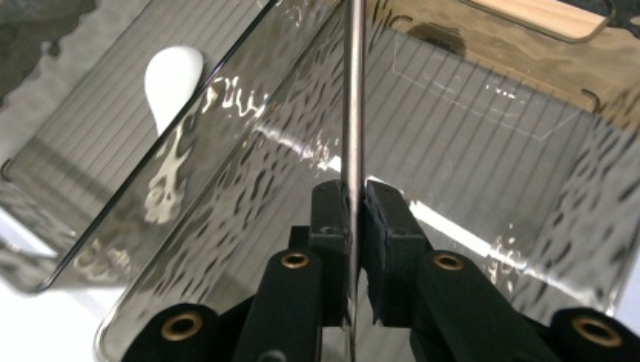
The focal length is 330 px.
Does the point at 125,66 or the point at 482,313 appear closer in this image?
the point at 482,313

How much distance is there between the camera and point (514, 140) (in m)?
0.209

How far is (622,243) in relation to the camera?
5.07 inches

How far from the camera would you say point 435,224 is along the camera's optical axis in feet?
0.650

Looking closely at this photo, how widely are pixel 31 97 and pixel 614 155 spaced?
1.190ft

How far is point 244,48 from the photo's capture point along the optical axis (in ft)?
0.516

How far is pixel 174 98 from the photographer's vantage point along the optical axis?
0.741 feet

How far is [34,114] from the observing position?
238 mm

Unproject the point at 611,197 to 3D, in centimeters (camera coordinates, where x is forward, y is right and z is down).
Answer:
(15.2, 13.3, 0.7)

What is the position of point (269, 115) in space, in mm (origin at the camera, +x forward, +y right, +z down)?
(159, -24, -31)

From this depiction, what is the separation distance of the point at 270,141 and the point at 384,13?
140 mm

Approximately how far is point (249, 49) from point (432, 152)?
0.411 ft

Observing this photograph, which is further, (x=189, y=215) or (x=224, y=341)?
(x=189, y=215)

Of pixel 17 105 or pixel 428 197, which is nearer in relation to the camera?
pixel 428 197

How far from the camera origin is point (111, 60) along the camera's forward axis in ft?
0.845

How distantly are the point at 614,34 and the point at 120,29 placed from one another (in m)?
0.329

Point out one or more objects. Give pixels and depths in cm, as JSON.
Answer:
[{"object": "smoky bin walls", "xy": [247, 189], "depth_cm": 17.8}]

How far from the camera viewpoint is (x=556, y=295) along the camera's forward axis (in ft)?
0.477
